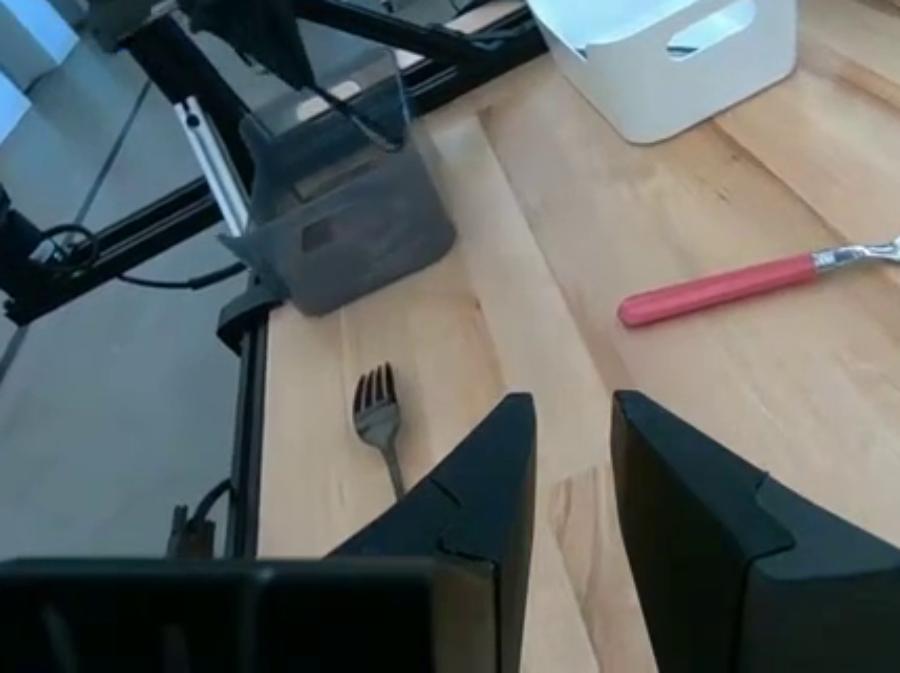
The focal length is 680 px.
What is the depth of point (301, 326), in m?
0.47
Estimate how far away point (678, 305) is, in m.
0.34
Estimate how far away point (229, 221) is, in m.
0.54
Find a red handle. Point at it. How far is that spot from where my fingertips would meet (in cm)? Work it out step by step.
Where the fingertips would meet: pixel (581, 415), depth ≈ 10.9 cm
Red handle: pixel (691, 296), depth ≈ 33.7 cm
Forward = object depth - fingertip depth = 33.7 - 10.9 = 22.8 cm
Right of the fingertips ≈ 7.7 cm
Down from the fingertips ≈ -2.0 cm
Total distance = sqrt(forward^2 + right^2 + down^2) = sqrt(22.8^2 + 7.7^2 + (-2.0)^2) = 24.1 cm
